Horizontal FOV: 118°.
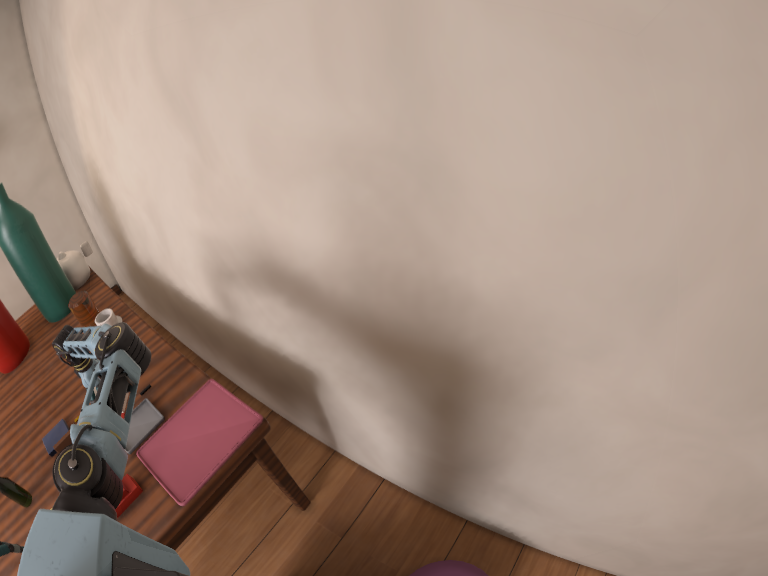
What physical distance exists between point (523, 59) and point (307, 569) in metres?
1.749

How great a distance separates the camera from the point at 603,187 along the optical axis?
40.4cm

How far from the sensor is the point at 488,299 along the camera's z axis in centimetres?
62.3

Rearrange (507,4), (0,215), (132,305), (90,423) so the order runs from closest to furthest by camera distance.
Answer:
(507,4)
(90,423)
(0,215)
(132,305)

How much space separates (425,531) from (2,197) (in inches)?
91.04

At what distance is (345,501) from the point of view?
57.97 inches

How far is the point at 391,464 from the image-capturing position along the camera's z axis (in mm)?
1380

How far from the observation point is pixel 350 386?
1.124 meters

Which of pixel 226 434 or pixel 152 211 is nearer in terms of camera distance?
pixel 226 434

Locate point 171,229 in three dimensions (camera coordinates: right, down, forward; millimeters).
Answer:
(-792, -218, 1229)

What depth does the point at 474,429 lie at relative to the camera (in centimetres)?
89.3

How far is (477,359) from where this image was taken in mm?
729

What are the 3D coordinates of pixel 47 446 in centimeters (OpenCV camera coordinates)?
(-112.8, 53.1, 81.0)

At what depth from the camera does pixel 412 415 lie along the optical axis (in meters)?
1.022

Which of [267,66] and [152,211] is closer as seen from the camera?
[267,66]

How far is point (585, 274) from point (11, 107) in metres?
3.191

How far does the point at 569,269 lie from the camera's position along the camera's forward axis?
50.1 cm

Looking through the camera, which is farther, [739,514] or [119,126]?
[119,126]

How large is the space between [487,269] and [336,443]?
1.302 metres

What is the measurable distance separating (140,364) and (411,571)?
4.315ft

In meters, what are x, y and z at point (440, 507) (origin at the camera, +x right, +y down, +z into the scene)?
(0.247, 0.958, 1.428)

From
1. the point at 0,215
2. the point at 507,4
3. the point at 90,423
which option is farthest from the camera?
the point at 0,215

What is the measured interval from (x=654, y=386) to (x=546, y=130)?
467 mm
